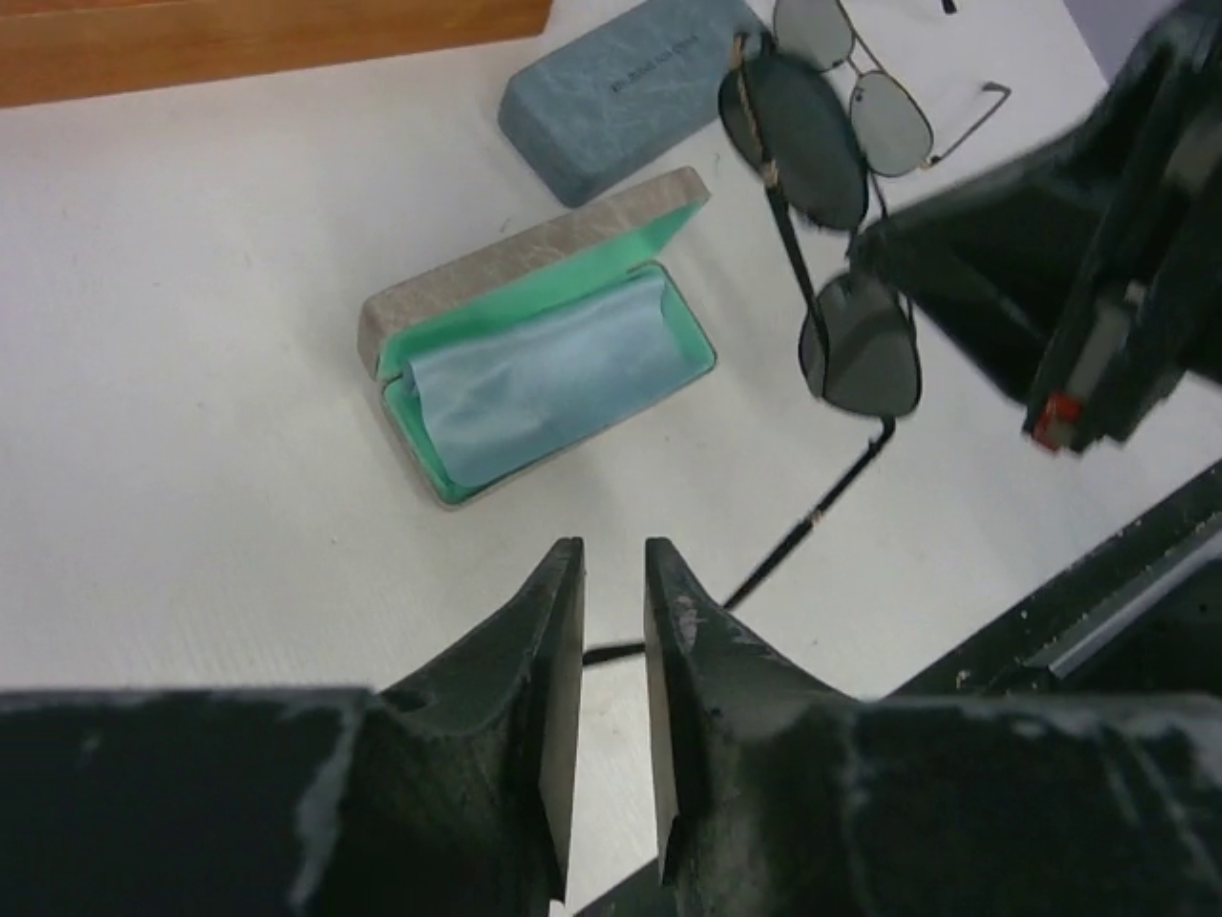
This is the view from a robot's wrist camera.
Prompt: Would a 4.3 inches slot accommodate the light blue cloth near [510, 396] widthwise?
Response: yes

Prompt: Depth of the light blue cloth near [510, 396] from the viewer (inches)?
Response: The camera is 13.9 inches from the light blue cloth near [510, 396].

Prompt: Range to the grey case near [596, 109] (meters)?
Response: Depth: 0.374 meters.

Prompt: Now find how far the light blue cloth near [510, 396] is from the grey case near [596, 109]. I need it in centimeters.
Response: Best guess: 15.3 centimeters.

